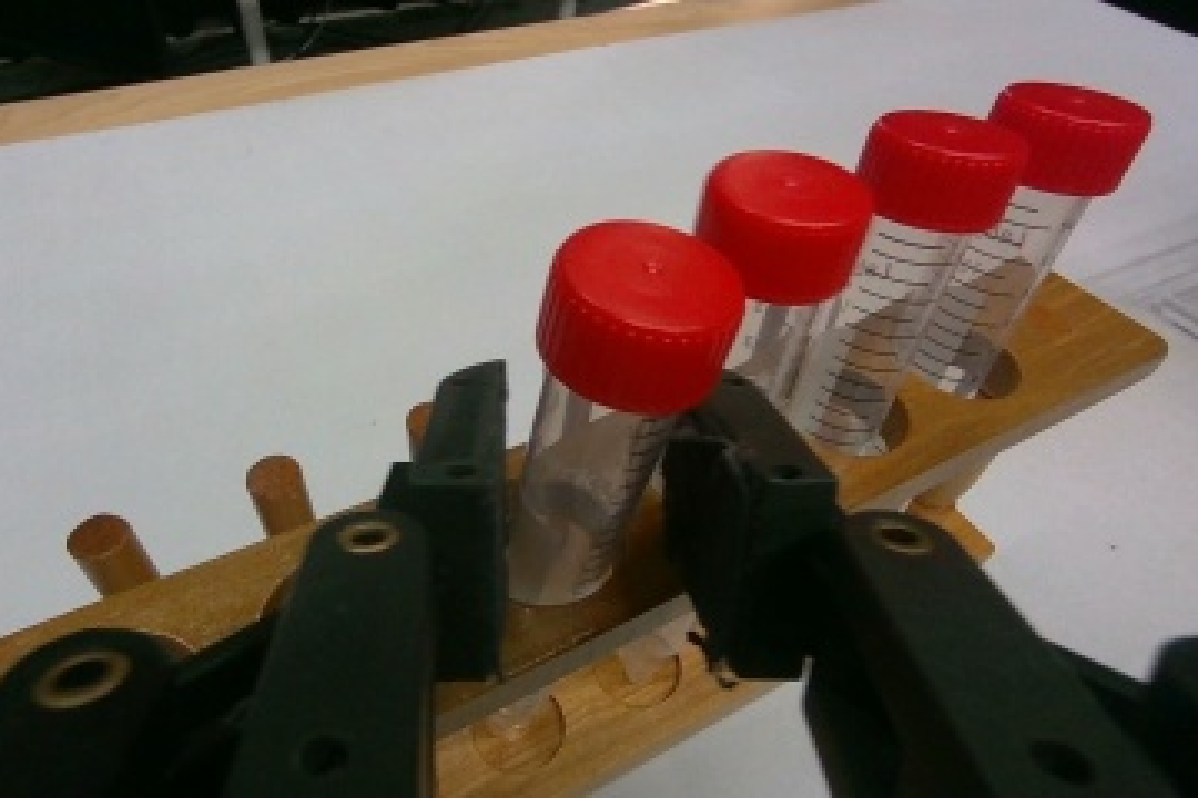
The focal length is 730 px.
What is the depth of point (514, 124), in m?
0.38
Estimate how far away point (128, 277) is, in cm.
27.8
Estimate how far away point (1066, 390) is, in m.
0.13
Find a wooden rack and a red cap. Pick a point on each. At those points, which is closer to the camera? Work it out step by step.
Wooden rack: at (1083, 350), depth ≈ 14.0 cm
Red cap: at (643, 300), depth ≈ 6.2 cm
Comparison: 6.2 < 14.0
Answer: red cap
